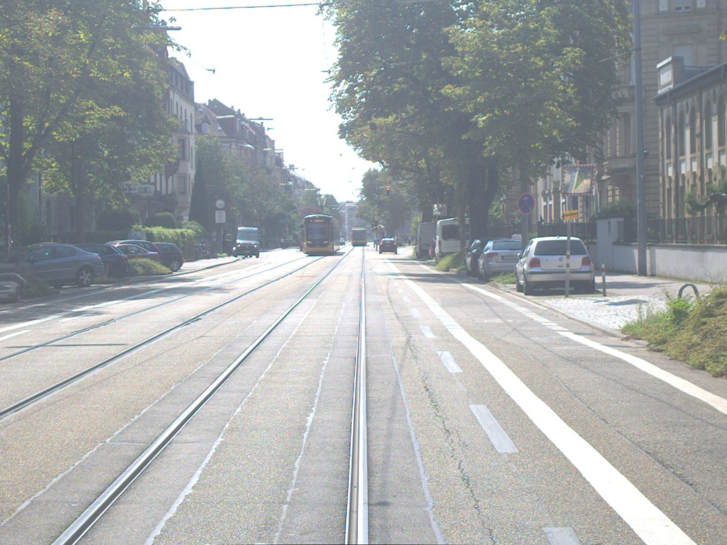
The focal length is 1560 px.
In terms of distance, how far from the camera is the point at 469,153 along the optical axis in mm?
66451

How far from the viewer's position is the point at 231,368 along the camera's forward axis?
1786cm

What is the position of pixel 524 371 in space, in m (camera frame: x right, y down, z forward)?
(1.76, 1.08, 17.11)

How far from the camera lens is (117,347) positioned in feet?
69.1

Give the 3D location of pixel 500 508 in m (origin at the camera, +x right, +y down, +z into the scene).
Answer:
(0.78, 1.34, 8.88)

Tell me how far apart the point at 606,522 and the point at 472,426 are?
161 inches

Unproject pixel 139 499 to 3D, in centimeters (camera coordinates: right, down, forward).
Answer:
(-133, 135, 926)

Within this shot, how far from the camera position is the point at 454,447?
11.3 m

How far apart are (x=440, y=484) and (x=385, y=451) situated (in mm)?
1430

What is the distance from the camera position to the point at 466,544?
7924 millimetres

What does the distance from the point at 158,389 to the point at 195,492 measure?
240 inches

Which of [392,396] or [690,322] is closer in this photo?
[392,396]

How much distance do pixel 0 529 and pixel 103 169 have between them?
5795 centimetres

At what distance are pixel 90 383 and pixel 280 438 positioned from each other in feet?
15.9

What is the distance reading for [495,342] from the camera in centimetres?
2208

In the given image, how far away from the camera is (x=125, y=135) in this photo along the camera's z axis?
6343cm

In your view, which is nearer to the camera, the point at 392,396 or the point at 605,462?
the point at 605,462

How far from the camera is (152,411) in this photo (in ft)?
44.8

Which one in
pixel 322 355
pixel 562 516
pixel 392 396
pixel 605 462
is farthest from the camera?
pixel 322 355

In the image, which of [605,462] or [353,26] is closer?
[605,462]

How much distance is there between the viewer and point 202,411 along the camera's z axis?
13.8 m

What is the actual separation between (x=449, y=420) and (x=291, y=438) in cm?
164

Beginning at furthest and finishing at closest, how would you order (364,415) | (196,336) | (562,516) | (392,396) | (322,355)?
1. (196,336)
2. (322,355)
3. (392,396)
4. (364,415)
5. (562,516)
